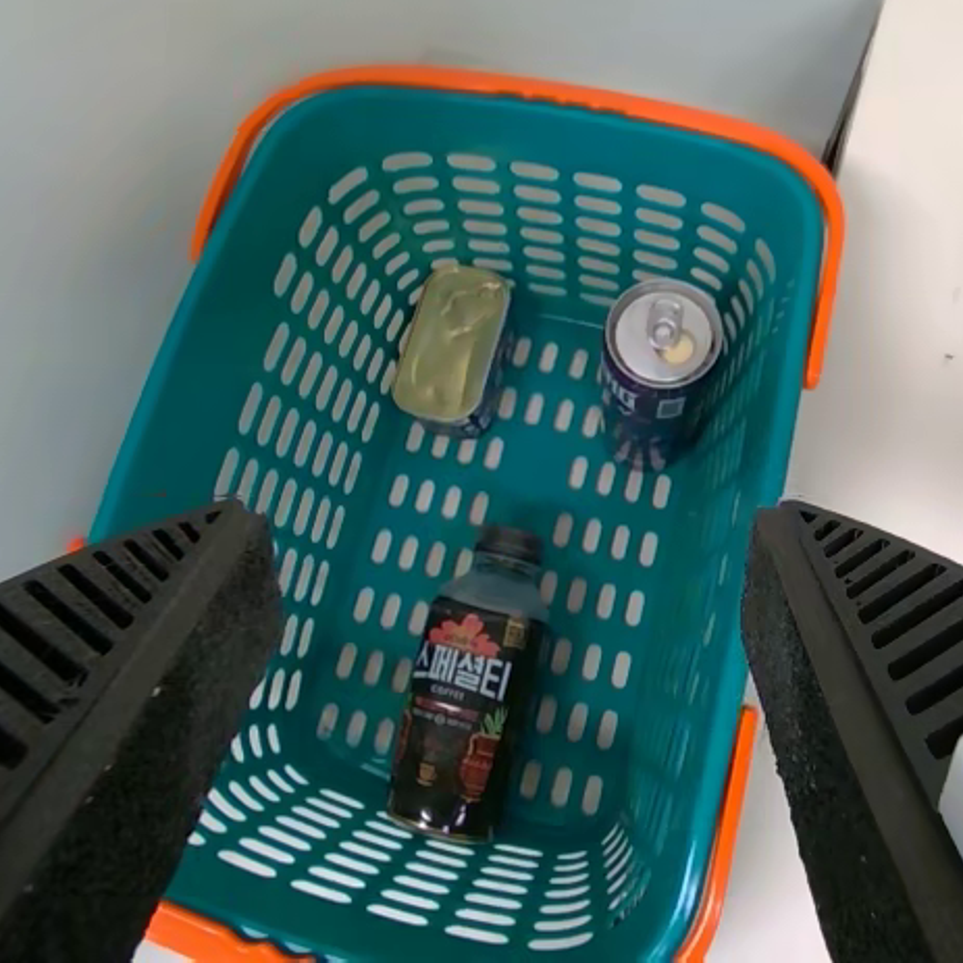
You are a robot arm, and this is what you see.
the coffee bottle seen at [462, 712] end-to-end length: 15.8 centimetres
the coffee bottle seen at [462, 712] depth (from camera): 41.3 centimetres
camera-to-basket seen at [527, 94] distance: 37.9 centimetres
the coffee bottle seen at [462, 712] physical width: 6.1 centimetres
